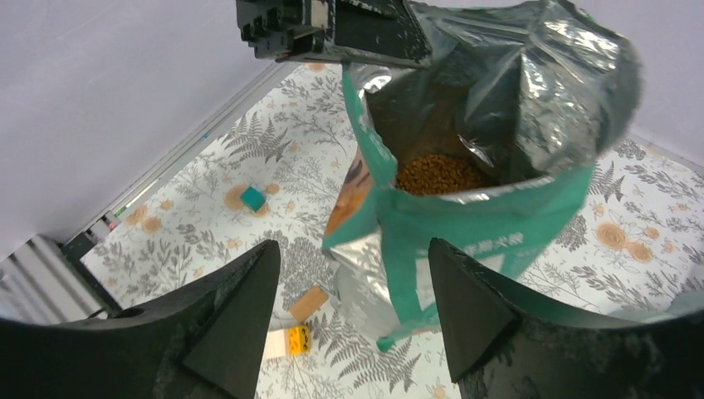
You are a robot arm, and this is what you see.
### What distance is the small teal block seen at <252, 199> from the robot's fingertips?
Around 43cm

